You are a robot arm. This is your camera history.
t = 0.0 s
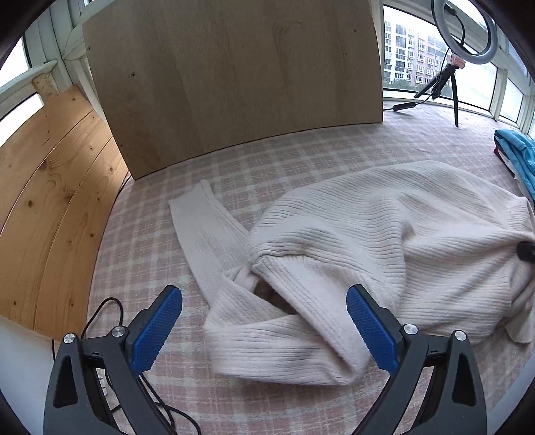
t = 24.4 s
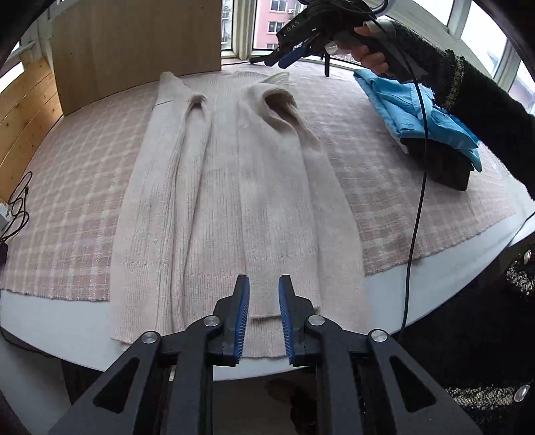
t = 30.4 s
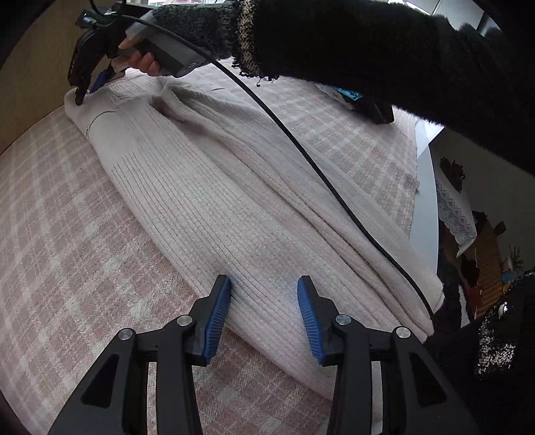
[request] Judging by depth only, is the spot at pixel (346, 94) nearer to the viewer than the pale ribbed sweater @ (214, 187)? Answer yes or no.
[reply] no
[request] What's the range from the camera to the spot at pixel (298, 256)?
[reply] about 13.6cm
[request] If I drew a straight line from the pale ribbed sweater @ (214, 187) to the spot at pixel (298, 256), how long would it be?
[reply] about 7.6cm
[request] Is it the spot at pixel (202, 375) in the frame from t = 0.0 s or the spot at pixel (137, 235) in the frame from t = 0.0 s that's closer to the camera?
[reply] the spot at pixel (202, 375) in the frame from t = 0.0 s
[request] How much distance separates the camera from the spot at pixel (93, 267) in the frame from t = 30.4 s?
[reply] about 10.9cm
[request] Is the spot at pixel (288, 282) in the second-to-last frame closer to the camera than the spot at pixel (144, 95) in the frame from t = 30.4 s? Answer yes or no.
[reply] yes
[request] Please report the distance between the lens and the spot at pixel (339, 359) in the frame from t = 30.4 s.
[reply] about 6.2cm
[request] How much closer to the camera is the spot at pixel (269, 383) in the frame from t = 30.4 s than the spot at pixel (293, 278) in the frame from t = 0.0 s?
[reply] 3.8cm
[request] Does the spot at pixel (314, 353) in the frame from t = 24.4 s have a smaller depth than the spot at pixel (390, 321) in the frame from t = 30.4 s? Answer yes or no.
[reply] yes
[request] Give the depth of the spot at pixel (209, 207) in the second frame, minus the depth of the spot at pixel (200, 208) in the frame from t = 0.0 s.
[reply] -4.6cm
